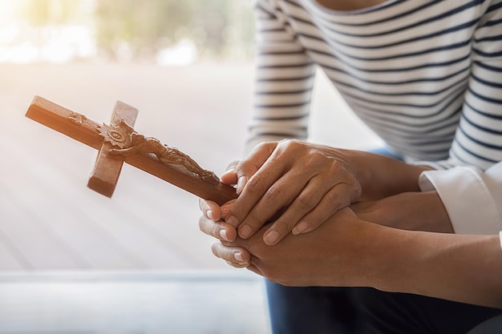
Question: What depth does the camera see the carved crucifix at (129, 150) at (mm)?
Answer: 944

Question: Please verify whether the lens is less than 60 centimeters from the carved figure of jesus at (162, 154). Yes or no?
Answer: No

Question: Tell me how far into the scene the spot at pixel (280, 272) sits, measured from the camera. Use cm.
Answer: 99.3

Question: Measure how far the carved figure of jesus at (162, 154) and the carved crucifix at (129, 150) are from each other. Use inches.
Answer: 1.3

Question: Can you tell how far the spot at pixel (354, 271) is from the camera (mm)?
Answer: 983

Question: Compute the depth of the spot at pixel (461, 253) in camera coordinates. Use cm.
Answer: 95.9

